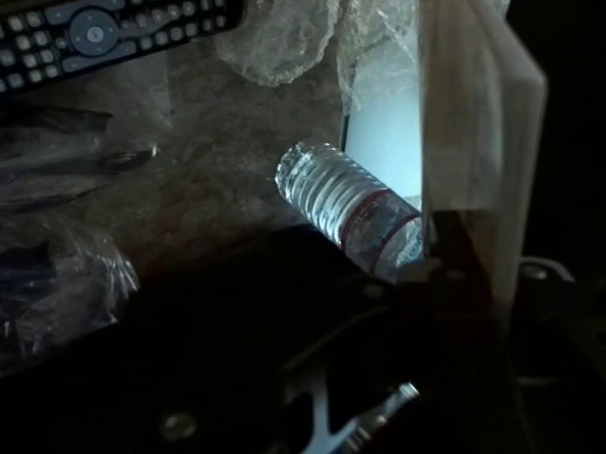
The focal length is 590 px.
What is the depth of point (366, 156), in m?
0.57
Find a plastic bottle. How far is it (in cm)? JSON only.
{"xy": [353, 209], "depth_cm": 45.6}
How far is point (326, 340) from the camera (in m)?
0.10
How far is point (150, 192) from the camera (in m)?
0.41
